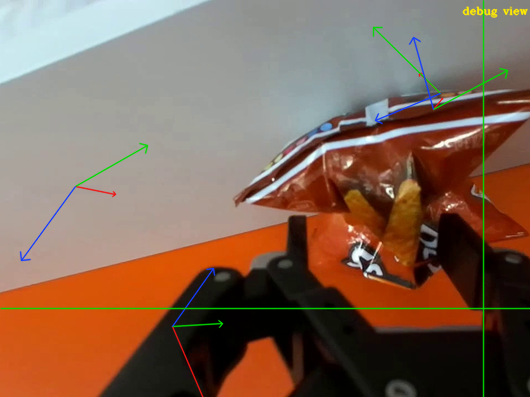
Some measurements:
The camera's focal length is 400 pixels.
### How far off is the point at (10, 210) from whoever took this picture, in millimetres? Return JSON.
{"estimate_mm": 273}

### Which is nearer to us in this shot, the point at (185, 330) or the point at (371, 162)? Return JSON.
{"estimate": "point at (185, 330)"}

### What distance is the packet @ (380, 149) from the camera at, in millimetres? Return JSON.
{"estimate_mm": 161}

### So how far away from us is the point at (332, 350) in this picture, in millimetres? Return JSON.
{"estimate_mm": 81}

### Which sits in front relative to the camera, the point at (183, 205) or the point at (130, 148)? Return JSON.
{"estimate": "point at (130, 148)"}

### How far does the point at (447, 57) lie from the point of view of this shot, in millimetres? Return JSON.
{"estimate_mm": 174}

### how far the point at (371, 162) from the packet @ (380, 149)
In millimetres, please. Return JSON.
{"estimate_mm": 6}

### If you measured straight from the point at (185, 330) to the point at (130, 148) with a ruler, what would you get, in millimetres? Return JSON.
{"estimate_mm": 147}

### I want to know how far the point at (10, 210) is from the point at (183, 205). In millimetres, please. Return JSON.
{"estimate_mm": 107}

